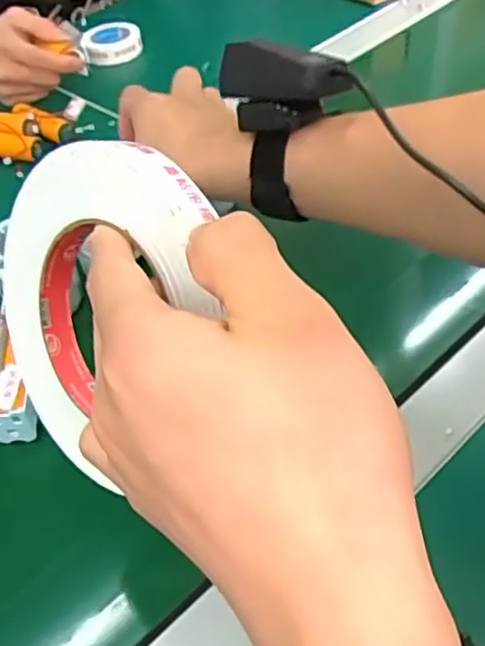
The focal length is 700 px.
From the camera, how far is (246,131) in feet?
1.255

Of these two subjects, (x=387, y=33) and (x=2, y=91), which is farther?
(x=387, y=33)

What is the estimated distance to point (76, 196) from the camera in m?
0.253

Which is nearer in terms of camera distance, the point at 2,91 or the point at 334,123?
the point at 334,123

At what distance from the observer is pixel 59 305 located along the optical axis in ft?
0.938

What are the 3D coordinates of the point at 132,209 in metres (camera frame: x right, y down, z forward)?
(-0.037, -0.038, 0.235)

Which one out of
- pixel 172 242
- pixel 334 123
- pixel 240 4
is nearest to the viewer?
pixel 172 242

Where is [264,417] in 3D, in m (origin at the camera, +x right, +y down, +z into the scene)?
(0.005, 0.022, 0.165)

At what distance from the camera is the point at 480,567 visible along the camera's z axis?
1.162ft

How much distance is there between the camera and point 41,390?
292 millimetres

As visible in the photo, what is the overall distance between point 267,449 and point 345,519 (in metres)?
0.024

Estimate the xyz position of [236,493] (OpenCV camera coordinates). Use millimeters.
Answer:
(-2, 41, 168)

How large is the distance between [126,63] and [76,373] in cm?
56.5

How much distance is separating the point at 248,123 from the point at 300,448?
0.841ft

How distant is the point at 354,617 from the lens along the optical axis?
0.155 m

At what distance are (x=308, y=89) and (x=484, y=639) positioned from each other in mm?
279

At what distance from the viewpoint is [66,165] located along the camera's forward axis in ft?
0.831

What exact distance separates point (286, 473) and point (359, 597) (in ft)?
0.106

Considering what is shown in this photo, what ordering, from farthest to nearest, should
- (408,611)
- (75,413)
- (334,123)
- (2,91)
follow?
1. (2,91)
2. (334,123)
3. (75,413)
4. (408,611)

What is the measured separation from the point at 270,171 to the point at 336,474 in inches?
9.89

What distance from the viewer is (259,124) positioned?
1.235 feet

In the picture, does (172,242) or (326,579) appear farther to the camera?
(172,242)

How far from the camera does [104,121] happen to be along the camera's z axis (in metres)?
0.690
